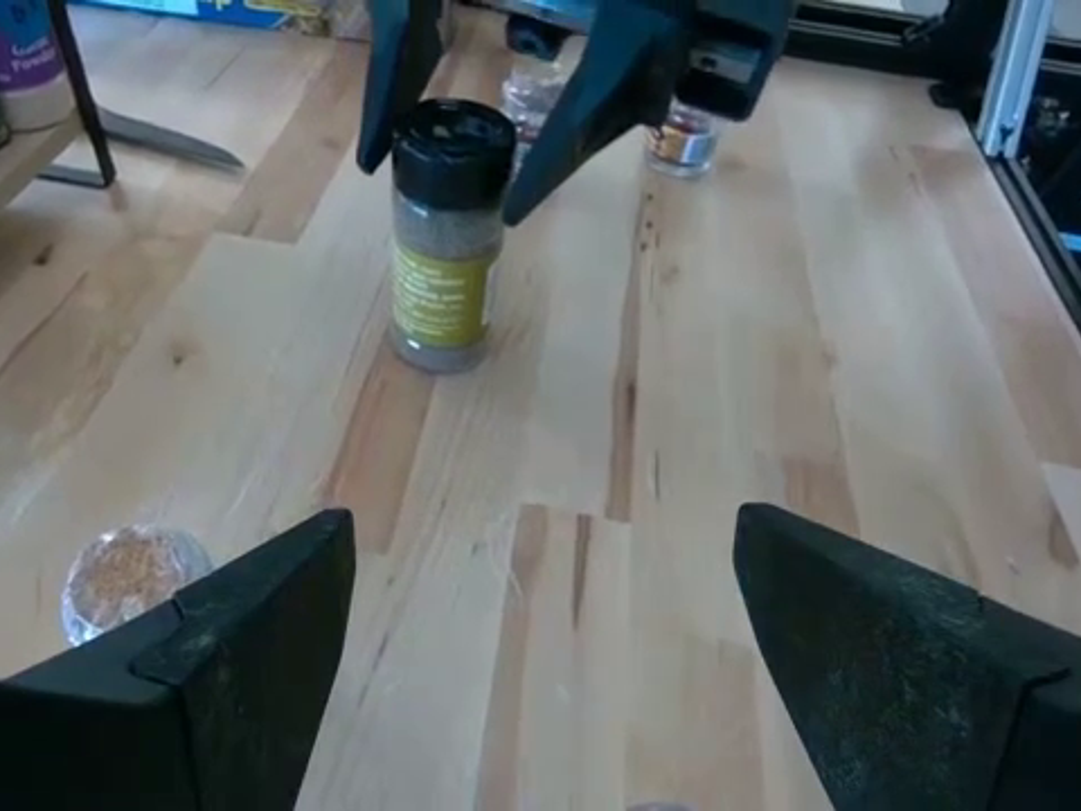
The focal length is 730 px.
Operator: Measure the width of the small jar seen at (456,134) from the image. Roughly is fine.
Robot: 4 cm
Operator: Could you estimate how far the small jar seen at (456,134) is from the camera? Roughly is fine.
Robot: 25 cm
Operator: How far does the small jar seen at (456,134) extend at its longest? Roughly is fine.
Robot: 11 cm
